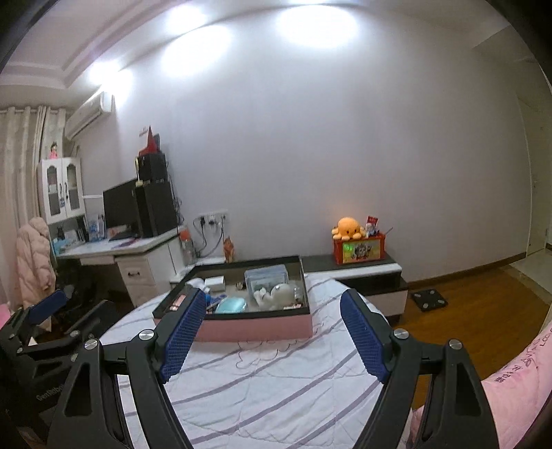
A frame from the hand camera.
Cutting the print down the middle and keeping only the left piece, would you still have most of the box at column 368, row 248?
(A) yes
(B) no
B
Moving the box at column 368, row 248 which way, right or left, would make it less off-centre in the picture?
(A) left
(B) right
A
